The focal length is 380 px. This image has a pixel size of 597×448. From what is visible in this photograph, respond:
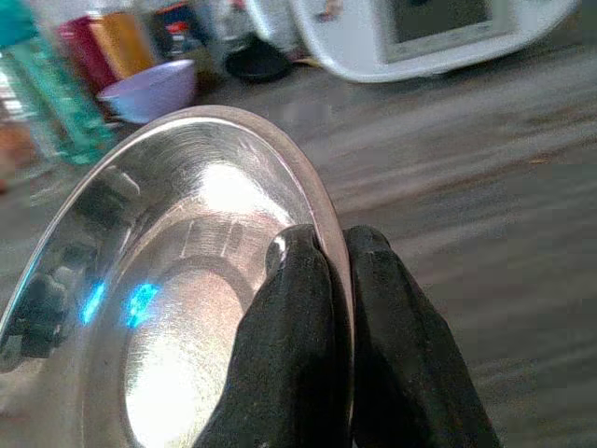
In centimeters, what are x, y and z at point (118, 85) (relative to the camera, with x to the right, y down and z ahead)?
(-27.6, -20.3, 57.3)

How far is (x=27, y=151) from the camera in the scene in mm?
417

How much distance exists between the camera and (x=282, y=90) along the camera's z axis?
1.576 feet

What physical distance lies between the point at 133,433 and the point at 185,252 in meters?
0.070

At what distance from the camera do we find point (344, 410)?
0.066m

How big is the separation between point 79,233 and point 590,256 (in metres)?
0.219

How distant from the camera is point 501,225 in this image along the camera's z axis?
0.180 meters

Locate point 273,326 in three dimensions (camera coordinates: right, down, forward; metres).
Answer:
(-0.004, 0.018, 0.063)

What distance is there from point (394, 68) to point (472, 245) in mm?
236

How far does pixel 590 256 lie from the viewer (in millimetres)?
152

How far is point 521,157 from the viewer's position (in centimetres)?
21.6

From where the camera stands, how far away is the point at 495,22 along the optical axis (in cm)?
32.5

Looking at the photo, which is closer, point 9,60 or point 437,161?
point 437,161

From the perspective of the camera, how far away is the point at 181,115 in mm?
143

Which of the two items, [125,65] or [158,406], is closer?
[158,406]

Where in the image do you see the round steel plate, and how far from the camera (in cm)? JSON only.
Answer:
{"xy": [178, 280], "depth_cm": 15.8}

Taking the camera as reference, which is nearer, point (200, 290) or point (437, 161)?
point (200, 290)

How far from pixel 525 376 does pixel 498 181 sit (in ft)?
0.378
